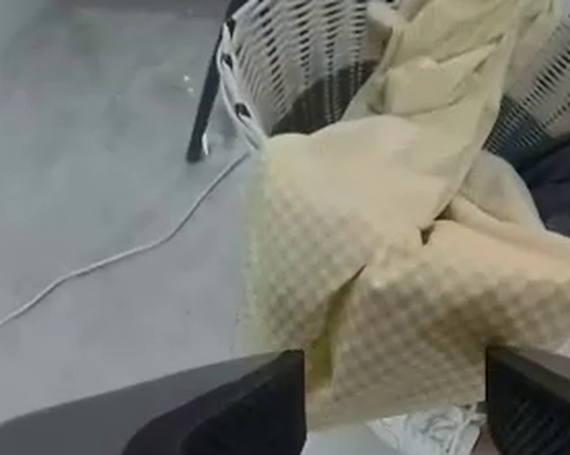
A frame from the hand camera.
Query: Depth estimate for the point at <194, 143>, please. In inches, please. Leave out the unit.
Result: 20.6
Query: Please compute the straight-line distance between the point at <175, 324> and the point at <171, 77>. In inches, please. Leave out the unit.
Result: 19.6
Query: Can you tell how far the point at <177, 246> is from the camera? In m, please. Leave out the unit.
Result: 0.519
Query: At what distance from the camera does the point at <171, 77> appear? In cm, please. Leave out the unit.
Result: 66.0
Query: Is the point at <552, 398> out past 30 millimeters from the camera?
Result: yes
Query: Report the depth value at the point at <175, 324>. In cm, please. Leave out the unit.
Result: 47.6
